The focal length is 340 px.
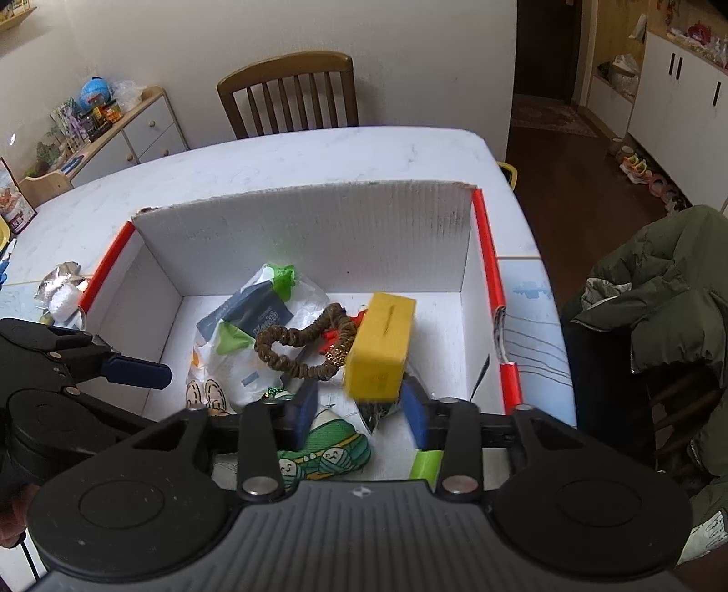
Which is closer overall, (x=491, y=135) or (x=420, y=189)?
(x=420, y=189)

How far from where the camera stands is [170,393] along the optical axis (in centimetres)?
25.5

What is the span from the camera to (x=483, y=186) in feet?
1.20

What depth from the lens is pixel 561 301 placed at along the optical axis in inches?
43.85

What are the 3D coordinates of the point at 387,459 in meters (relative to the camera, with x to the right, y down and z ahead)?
(0.017, 0.102, 0.208)

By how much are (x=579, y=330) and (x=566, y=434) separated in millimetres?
622

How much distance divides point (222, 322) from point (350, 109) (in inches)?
37.63

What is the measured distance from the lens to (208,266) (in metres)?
0.28

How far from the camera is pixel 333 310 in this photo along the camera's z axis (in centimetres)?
25.2

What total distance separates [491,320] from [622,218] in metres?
1.78

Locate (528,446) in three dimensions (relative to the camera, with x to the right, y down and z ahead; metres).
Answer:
(0.038, 0.033, 0.066)

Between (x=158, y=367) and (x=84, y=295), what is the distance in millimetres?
82

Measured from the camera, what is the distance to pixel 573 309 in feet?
2.31

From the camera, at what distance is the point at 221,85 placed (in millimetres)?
863

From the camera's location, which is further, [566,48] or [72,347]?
[566,48]

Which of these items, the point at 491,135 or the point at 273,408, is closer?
the point at 273,408

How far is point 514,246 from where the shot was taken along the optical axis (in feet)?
1.00
